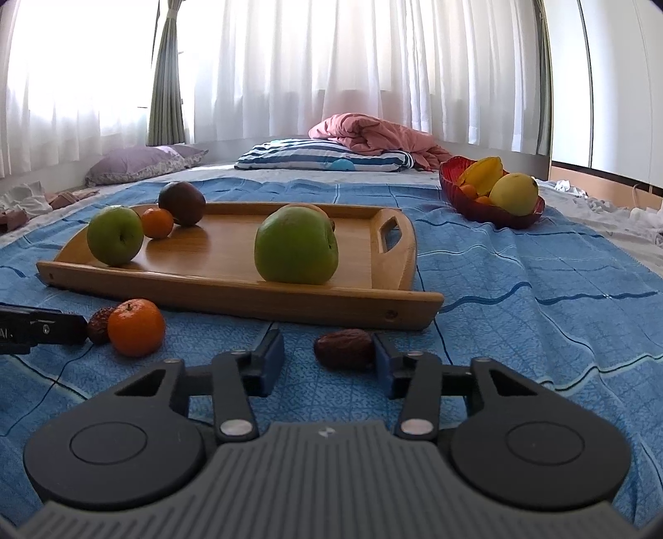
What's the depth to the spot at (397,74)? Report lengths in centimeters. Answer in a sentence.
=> The distance from the camera to the spot at (397,74) is 146.2 centimeters.
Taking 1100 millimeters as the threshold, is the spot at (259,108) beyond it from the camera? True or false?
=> True.
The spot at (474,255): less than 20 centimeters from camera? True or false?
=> False.
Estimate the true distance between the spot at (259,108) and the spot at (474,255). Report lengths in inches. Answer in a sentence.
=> The segment joining the spot at (259,108) and the spot at (474,255) has a length of 65.3 inches.
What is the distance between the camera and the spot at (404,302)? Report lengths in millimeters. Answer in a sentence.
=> The camera is separated from the spot at (404,302) by 179 millimeters.
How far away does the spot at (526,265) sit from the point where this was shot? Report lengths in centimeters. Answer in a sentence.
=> The spot at (526,265) appears at a camera distance of 28.5 centimeters.
